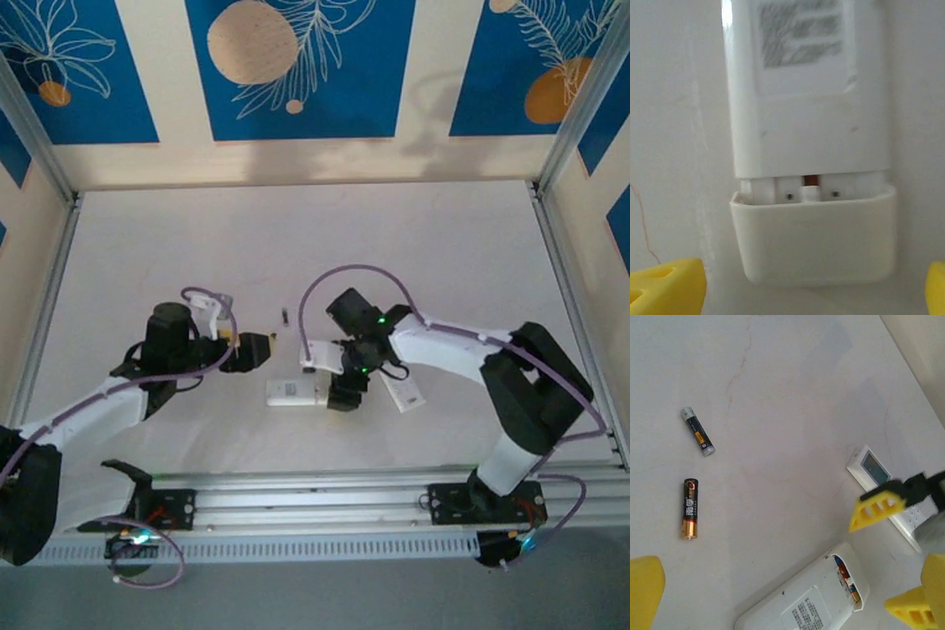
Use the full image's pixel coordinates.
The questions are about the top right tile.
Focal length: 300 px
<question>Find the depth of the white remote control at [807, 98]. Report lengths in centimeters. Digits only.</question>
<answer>9.6</answer>
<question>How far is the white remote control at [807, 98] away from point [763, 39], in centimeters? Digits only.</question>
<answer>2.4</answer>
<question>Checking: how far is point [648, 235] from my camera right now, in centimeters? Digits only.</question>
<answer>12.4</answer>
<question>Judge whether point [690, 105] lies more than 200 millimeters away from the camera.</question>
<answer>No</answer>
